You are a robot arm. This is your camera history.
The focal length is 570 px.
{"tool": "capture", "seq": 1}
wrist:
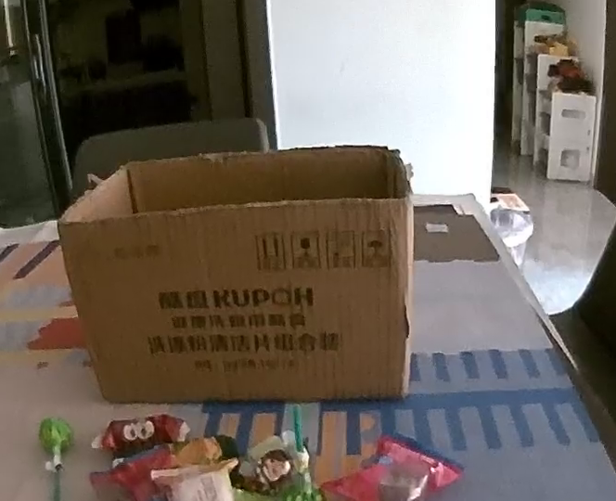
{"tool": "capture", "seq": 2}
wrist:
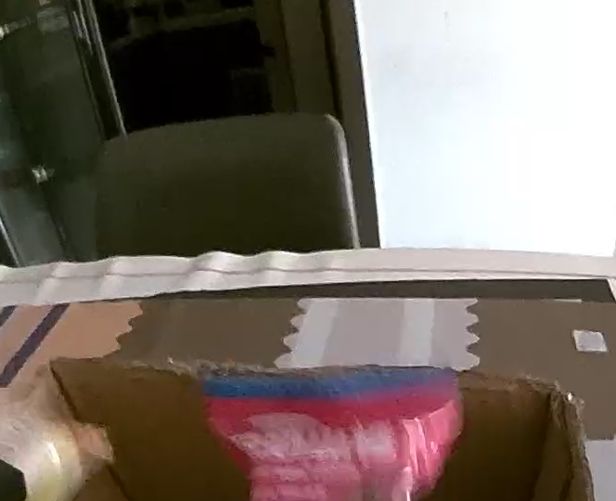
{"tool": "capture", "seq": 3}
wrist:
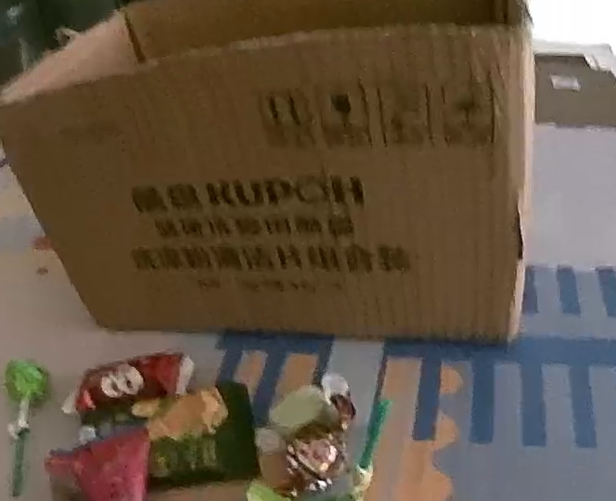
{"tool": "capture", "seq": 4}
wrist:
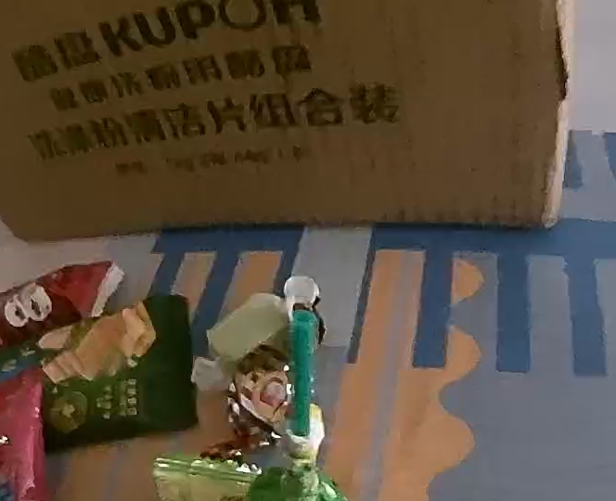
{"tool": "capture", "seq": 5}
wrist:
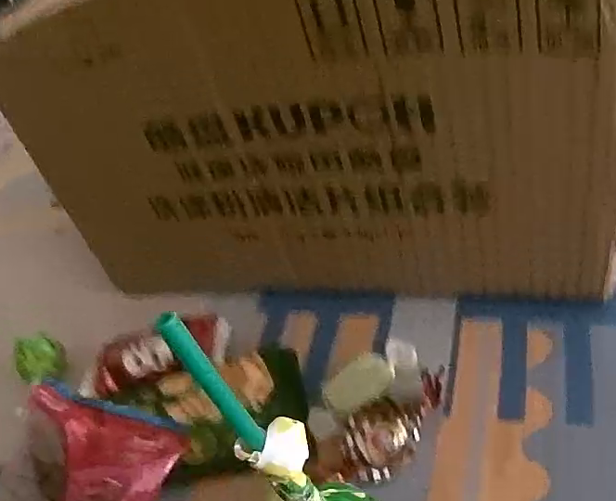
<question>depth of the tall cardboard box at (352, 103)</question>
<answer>17.1 centimeters, roughly.</answer>
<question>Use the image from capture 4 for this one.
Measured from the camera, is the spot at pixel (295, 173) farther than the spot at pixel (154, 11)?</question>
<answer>Yes.</answer>
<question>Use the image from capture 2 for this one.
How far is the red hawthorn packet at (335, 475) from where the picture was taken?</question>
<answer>Estimated at 10.6 centimeters.</answer>
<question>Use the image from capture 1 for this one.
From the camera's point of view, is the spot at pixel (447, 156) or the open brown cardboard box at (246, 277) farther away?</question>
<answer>The spot at pixel (447, 156) is farther.</answer>
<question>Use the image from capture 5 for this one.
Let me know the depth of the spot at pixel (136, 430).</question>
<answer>About 14.3 centimeters from the camera.</answer>
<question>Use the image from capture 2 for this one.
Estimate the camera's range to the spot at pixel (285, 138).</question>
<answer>70.1 centimeters.</answer>
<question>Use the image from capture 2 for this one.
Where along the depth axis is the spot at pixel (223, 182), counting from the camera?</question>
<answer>Roughly 72.5 centimeters.</answer>
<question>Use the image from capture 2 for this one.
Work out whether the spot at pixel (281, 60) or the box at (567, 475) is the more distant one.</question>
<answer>Probably the spot at pixel (281, 60).</answer>
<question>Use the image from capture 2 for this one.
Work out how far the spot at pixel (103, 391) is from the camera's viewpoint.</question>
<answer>It's 24.8 centimeters away.</answer>
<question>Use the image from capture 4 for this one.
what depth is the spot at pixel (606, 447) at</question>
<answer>12.7 centimeters or so.</answer>
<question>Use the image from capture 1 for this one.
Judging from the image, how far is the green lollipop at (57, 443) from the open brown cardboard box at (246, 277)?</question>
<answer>17.5 centimeters or so.</answer>
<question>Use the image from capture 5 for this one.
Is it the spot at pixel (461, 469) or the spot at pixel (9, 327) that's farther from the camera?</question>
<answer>I'd go with the spot at pixel (9, 327).</answer>
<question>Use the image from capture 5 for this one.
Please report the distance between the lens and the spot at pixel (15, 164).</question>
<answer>It's roughly 49.3 centimeters from the lens.</answer>
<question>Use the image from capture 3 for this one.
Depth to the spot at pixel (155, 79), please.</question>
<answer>I'd say 20.4 centimeters.</answer>
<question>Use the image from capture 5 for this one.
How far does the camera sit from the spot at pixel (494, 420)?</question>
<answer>Roughly 18.0 centimeters.</answer>
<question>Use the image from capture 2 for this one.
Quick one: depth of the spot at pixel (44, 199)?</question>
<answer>Around 181.0 centimeters.</answer>
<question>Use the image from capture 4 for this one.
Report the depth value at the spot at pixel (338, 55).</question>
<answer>Its depth is about 14.6 centimeters.</answer>
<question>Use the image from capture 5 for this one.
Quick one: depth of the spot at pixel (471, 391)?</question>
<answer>Around 19.1 centimeters.</answer>
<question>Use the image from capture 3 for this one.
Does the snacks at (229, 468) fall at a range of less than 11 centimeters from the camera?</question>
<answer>No.</answer>
